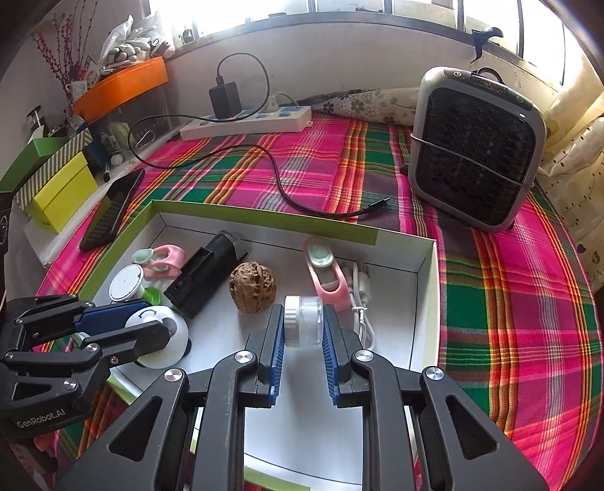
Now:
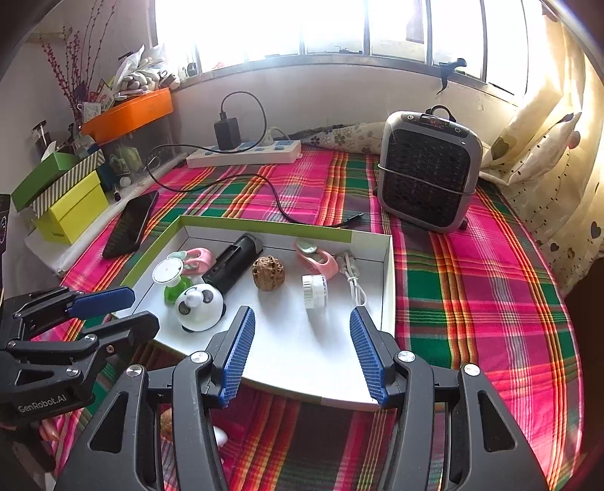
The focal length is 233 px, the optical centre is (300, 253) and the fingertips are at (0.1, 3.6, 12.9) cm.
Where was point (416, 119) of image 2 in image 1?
[465, 77]
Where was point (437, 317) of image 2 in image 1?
[480, 357]
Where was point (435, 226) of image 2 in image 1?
[483, 223]
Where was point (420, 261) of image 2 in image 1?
[462, 271]
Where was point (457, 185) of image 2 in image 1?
[517, 173]
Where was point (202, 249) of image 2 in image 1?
[172, 247]
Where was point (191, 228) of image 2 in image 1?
[167, 215]
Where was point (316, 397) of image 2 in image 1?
[302, 487]
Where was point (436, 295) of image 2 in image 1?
[481, 322]
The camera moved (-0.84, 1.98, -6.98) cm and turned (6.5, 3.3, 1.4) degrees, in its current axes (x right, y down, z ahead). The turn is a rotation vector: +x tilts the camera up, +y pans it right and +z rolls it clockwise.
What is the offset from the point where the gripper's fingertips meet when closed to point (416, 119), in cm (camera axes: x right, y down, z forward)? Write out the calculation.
Match in image 1: (465, 77)
Lens distortion: too large to triangulate
Depth by eye ≈ 19.1 cm
Right of the camera ≈ 12.1 cm
Down from the camera ≈ -14.0 cm
From the fingertips = (right, down, depth) - fingertips = (12.1, -14.0, 19.1) - (0.1, 3.6, 12.9) = (12.0, -17.6, 6.2) cm
Between the fingers? no
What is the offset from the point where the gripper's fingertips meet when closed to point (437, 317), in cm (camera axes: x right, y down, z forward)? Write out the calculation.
Match in image 1: (480, 357)
Lens distortion: too large to triangulate
Depth by eye ≈ 17.4 cm
Right of the camera ≈ 12.1 cm
Down from the camera ≈ 5.7 cm
From the fingertips = (right, down, depth) - fingertips = (12.1, 5.7, 17.4) - (0.1, 3.6, 12.9) = (12.0, 2.1, 4.5) cm
Between the fingers? no
